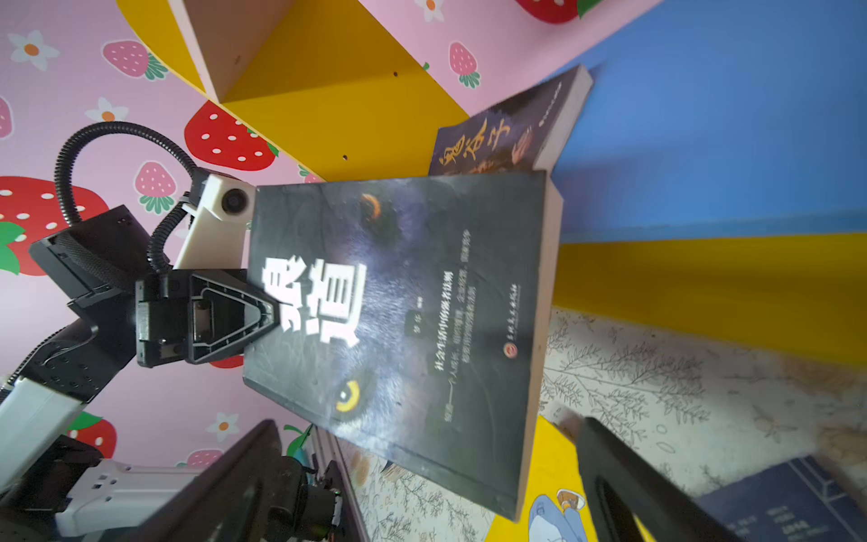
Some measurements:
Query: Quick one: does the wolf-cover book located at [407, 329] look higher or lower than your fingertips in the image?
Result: higher
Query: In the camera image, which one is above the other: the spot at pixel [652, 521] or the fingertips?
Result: the fingertips
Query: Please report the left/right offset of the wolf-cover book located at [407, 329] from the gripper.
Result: left 0.9cm
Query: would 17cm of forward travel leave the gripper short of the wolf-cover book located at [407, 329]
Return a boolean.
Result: false
